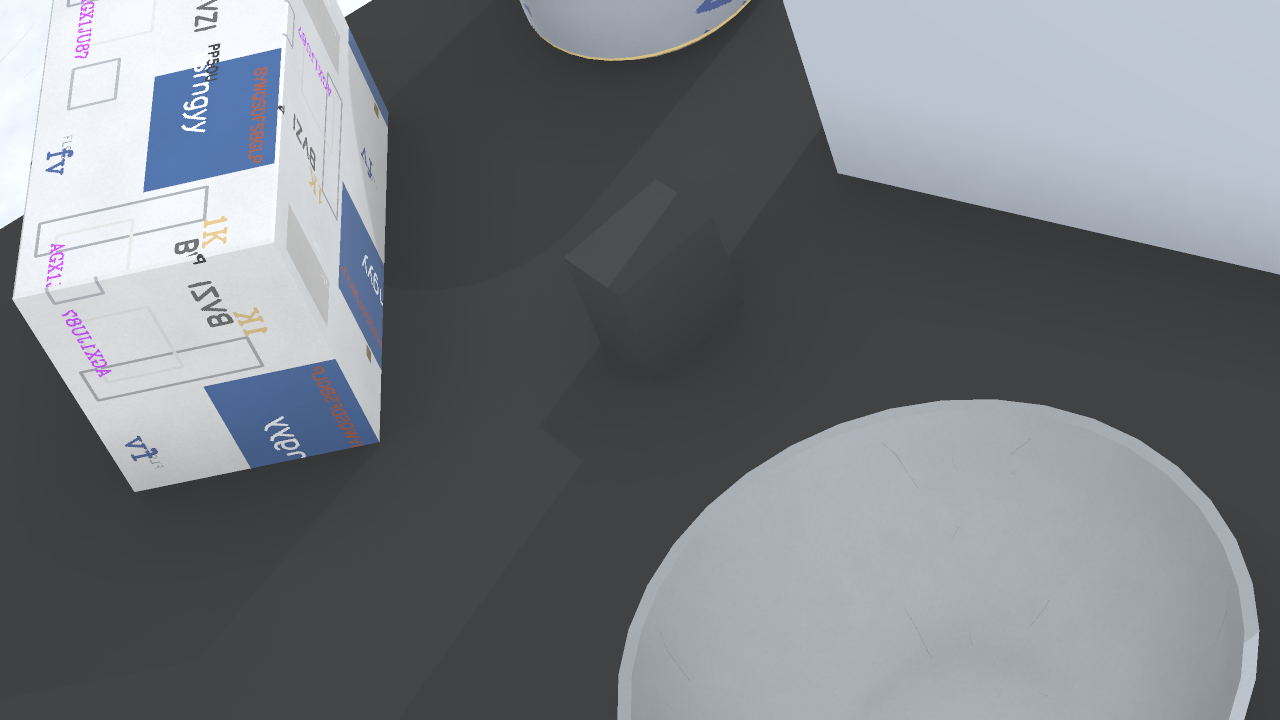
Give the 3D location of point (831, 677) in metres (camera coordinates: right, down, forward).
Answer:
(0.043, 0.072, 0.699)

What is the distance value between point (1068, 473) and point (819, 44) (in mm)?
141

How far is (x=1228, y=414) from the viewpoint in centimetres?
72.4

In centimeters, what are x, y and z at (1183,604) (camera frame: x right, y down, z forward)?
(11.7, 5.3, 66.6)

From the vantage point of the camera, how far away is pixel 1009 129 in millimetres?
756

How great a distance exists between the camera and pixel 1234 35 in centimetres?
68.8

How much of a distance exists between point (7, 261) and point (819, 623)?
0.29m

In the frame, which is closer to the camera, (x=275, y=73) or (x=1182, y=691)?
(x=1182, y=691)

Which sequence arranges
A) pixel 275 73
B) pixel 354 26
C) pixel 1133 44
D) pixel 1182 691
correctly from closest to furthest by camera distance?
pixel 1182 691
pixel 1133 44
pixel 275 73
pixel 354 26

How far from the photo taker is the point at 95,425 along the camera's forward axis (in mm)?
780

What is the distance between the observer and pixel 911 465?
0.70 m

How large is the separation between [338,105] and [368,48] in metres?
0.08

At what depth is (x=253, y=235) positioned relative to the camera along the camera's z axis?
2.411 ft

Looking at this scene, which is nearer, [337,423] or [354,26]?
[337,423]

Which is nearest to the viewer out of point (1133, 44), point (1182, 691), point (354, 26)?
point (1182, 691)

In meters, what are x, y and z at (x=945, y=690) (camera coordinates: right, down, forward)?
(0.068, 0.074, 0.691)

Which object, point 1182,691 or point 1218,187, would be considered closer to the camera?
point 1182,691

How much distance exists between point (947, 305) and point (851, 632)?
104 mm

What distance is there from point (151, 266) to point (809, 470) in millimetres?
167

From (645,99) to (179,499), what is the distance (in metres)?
0.17

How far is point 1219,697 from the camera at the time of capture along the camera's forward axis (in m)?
0.64

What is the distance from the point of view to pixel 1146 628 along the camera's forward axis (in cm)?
67.6

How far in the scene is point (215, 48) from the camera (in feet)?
2.57
